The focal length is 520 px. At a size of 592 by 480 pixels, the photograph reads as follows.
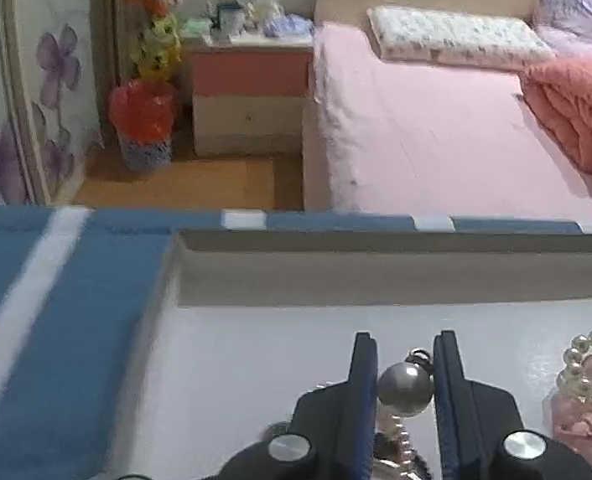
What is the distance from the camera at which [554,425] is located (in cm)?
20.5

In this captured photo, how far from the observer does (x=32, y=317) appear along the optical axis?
0.268m

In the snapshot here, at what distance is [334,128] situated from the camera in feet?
4.099

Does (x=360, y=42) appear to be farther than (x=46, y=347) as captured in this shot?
Yes

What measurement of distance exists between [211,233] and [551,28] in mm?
2074

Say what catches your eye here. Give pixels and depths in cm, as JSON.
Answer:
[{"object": "shallow white rectangular tray", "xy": [424, 268], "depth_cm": 28.5}, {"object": "round silver-grey ball pendant", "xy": [405, 385], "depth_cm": 11.2}]

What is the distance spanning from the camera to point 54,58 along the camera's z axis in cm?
153.2

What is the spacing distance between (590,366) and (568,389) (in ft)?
0.054

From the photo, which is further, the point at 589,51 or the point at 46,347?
the point at 589,51

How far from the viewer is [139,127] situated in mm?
1808

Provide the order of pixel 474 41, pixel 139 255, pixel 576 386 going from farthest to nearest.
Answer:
pixel 474 41 > pixel 139 255 > pixel 576 386

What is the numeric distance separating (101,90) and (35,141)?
2.098 feet

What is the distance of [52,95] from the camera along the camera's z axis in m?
1.554

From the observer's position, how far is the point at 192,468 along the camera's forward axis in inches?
7.80

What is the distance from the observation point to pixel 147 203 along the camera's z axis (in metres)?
1.734

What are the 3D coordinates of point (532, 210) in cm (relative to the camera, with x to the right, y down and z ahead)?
(46.7, -5.8, 94.6)

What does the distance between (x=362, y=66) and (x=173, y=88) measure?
2.498 ft

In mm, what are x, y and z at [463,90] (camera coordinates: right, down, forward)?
(499, -461, 1465)
